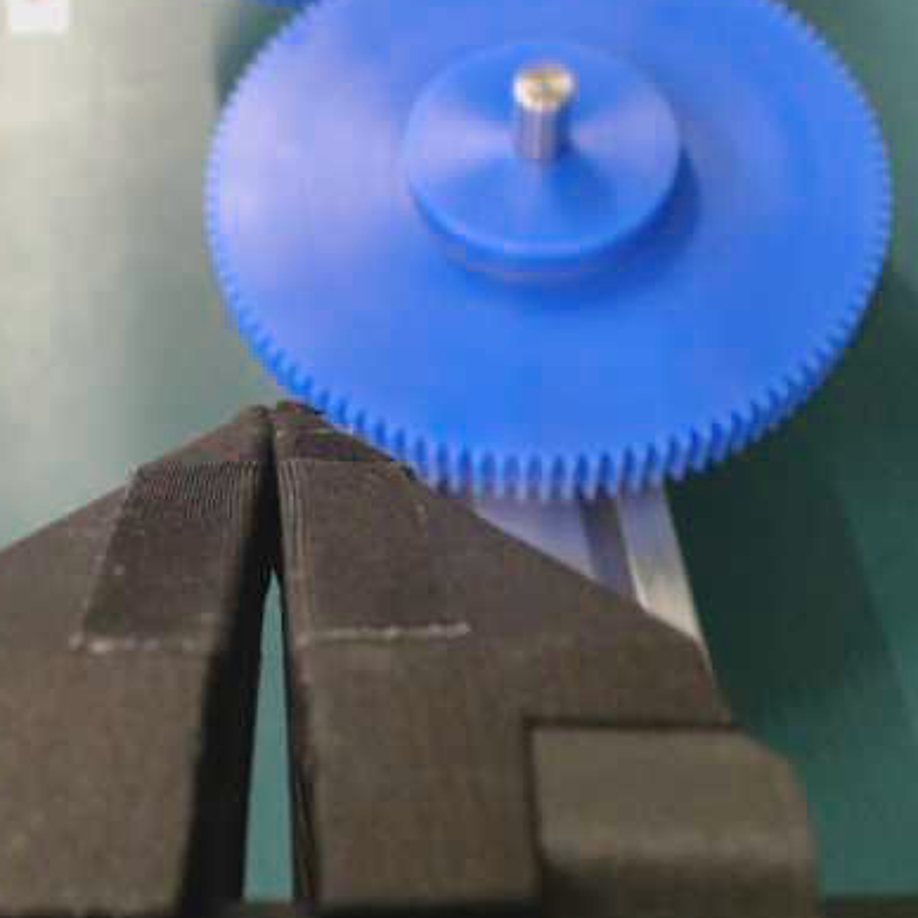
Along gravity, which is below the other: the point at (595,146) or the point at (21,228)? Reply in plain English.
It's the point at (21,228).

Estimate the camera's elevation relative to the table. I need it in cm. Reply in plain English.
It's 32.8 centimeters up.

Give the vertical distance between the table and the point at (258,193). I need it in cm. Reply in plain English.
It's 5.3 centimeters up.

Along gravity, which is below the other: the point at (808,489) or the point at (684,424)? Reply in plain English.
The point at (808,489) is lower.

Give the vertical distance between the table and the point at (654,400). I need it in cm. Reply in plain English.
Its height is 5.2 centimeters.

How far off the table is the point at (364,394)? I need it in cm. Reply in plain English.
It's 5.2 centimeters up.

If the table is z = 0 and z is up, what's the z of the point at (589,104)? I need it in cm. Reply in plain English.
It's 6.2 centimeters up.

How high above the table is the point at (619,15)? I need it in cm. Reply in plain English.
It's 5.2 centimeters up.

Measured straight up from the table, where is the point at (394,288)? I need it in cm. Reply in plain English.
Its height is 5.2 centimeters.

